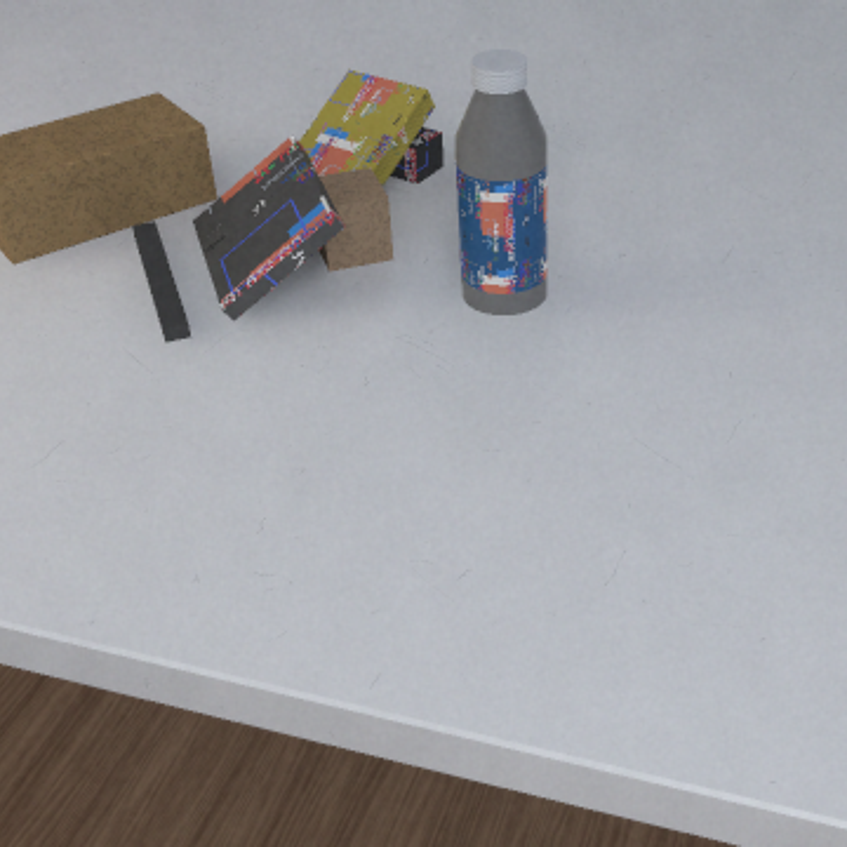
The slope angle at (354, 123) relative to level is 27 degrees.
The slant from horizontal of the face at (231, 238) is 34 degrees.
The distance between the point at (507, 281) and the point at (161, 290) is 20.6 cm.
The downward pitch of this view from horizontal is 37 degrees.
